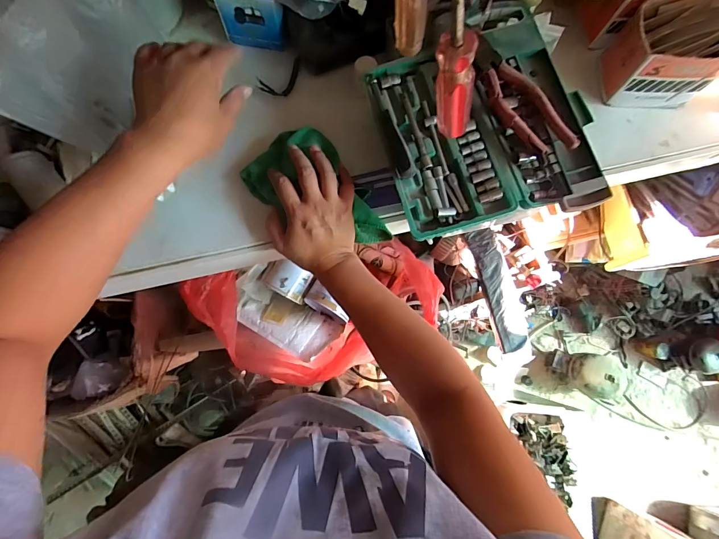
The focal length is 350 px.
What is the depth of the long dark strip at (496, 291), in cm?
71.9
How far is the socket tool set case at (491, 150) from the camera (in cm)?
40.9
